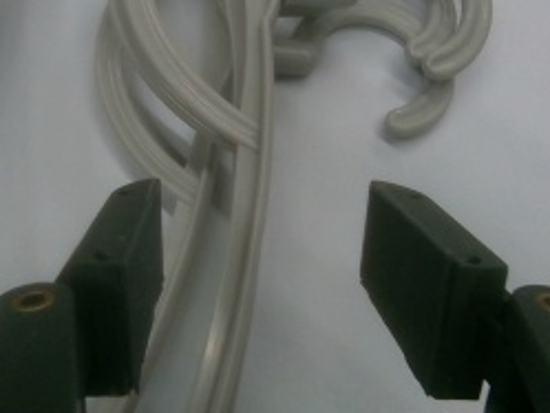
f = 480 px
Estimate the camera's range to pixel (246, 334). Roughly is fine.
about 15 cm

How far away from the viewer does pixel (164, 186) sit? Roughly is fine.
about 16 cm

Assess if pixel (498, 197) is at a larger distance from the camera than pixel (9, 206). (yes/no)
yes

